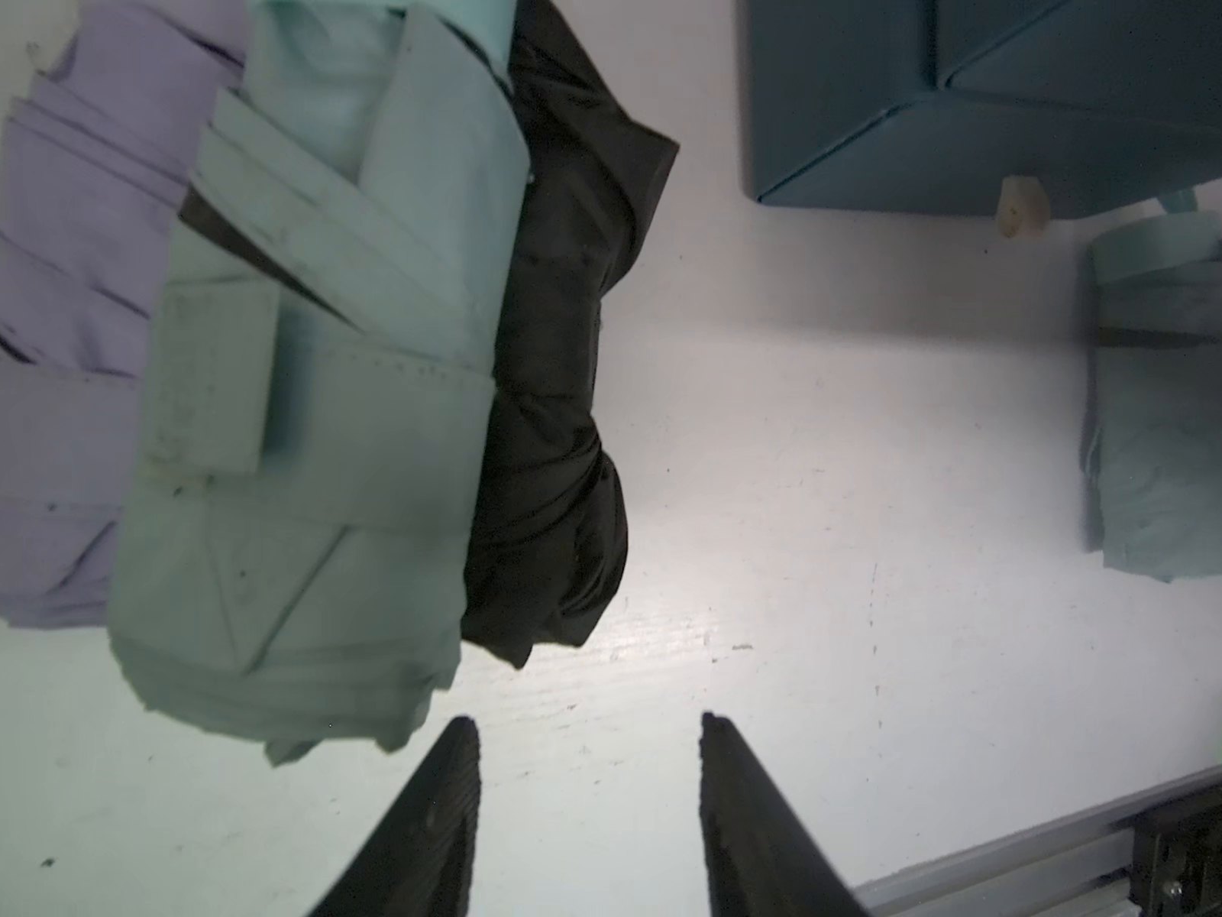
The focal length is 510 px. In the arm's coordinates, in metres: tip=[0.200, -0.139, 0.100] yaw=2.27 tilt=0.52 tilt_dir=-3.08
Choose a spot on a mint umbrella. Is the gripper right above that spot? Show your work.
Mint umbrella: at (320, 398)
Spot straight below the gripper: (545, 640)
Offset right in the image ~ -0.047 m
Offset up in the image ~ 0.061 m
Image right, in the arm's axes = (cos(yaw), sin(yaw)) = (cos(2.27), sin(2.27)) = (-0.644, 0.765)
Image up, in the arm's axes = (-sin(yaw), cos(yaw)) = (-0.765, -0.644)
Move = offset right * image right + offset up * image up = -0.047 * (-0.644, 0.765) + 0.061 * (-0.765, -0.644) = (-0.016, -0.075) m
Goal = tip + move = (0.200, -0.139) + (-0.016, -0.075) = (0.184, -0.214) m
Distance to move = sqrt((-0.016)**2 + (-0.075)**2) = 0.077 m
Lined up (within 0.02 m)? 0.077 >= 0.02, so no
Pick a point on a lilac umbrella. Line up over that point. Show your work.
Lilac umbrella: at (58, 358)
Spot straight below the gripper: (545, 640)
Offset right in the image ~ -0.108 m
Offset up in the image ~ 0.071 m
Image right, in the arm's axes = (cos(yaw), sin(yaw)) = (cos(2.27), sin(2.27)) = (-0.644, 0.765)
Image up, in the arm's axes = (-sin(yaw), cos(yaw)) = (-0.765, -0.644)
Move = offset right * image right + offset up * image up = -0.108 * (-0.644, 0.765) + 0.071 * (-0.765, -0.644) = (0.015, -0.128) m
Goal = tip + move = (0.200, -0.139) + (0.015, -0.128) = (0.215, -0.267) m
Distance to move = sqrt(0.015**2 + (-0.128)**2) = 0.129 m
Lined up before moving (within 0.02 m)? 0.129 >= 0.02, so no
